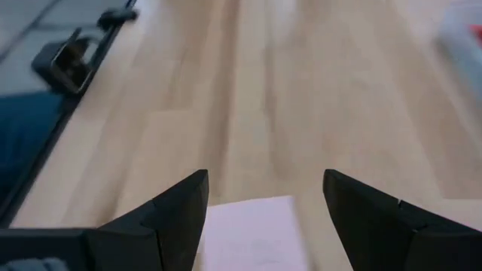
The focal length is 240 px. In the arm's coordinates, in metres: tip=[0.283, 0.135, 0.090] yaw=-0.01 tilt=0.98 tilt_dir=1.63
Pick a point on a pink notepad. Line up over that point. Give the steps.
Pink notepad: pixel (253, 243)
Going straight down, the gripper lands at: (267, 232)
Error right in the image ≈ -0.012 m
Error up in the image ≈ -0.008 m
Image right, in the arm's axes = (cos(yaw), sin(yaw)) = (cos(-0.01), sin(-0.01)) = (1.000, -0.010)
Image up, in the arm's axes = (-sin(yaw), cos(yaw)) = (0.010, 1.000)
Move = error right * image right + error up * image up = -0.012 * (1.000, -0.010) + (-0.008) * (0.010, 1.000) = (-0.012, -0.008) m
New position = tip + move = (0.283, 0.135) + (-0.012, -0.008) = (0.271, 0.127) m
Distance to move = sqrt((-0.012)^2 + (-0.008)^2) = 0.014 m
Lined up already (within 0.02 m)? 0.014 < 0.02, so yes
